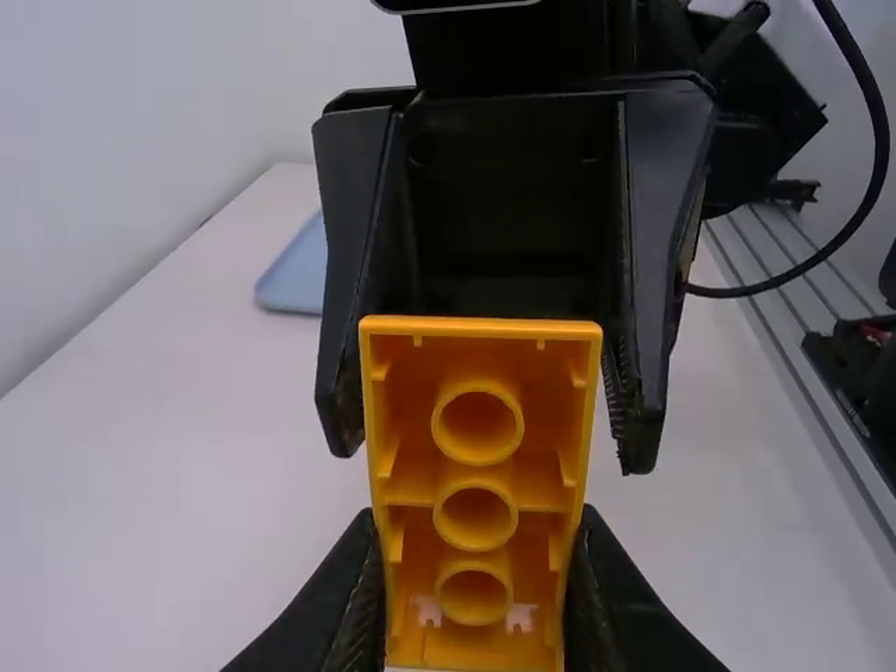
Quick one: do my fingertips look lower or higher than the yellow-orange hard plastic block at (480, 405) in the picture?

lower

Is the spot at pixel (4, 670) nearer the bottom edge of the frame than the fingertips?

yes

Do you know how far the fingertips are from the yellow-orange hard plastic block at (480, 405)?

27 mm

